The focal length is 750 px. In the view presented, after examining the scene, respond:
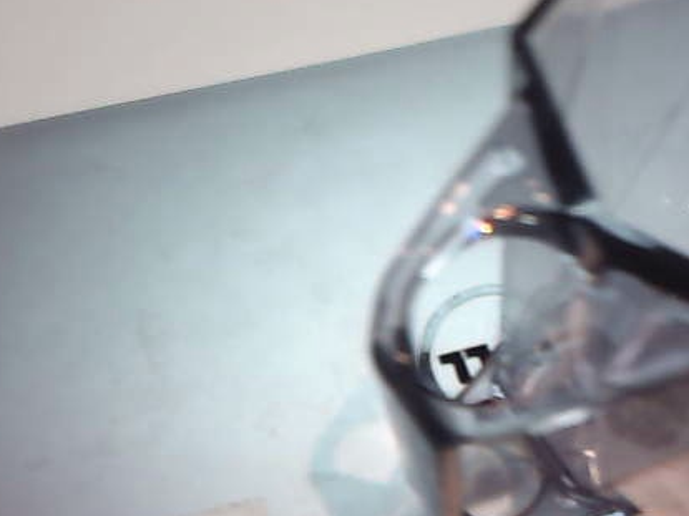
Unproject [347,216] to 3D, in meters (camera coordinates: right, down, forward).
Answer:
(0.001, -0.012, 0.213)

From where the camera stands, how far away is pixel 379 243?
0.679 ft

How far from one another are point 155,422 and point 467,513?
7.6 cm

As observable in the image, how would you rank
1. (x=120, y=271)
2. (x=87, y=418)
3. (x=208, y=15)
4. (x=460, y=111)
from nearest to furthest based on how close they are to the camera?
(x=87, y=418)
(x=120, y=271)
(x=460, y=111)
(x=208, y=15)

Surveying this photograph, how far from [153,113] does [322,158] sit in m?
0.056

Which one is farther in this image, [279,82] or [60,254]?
[279,82]

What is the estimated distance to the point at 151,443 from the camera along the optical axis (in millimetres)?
181

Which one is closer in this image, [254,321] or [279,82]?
[254,321]

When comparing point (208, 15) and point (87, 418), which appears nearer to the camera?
point (87, 418)

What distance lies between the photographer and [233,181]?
0.727 feet

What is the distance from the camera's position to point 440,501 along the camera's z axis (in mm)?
169

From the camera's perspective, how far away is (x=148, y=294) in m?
0.202

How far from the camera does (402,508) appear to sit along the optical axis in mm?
168

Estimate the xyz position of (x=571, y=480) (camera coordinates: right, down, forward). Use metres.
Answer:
(0.052, 0.051, 0.169)

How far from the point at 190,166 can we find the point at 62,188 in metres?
0.037

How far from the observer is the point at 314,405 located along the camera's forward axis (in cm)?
18.3

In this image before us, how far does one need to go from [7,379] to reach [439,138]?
0.134 metres

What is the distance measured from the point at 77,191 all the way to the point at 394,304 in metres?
0.099

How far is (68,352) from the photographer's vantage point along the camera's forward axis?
19.5 cm

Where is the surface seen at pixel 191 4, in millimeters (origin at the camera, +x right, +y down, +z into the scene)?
(-59, -99, 298)

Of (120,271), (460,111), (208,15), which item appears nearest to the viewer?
(120,271)

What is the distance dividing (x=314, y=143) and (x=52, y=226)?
7.8cm

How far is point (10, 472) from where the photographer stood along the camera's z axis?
179mm
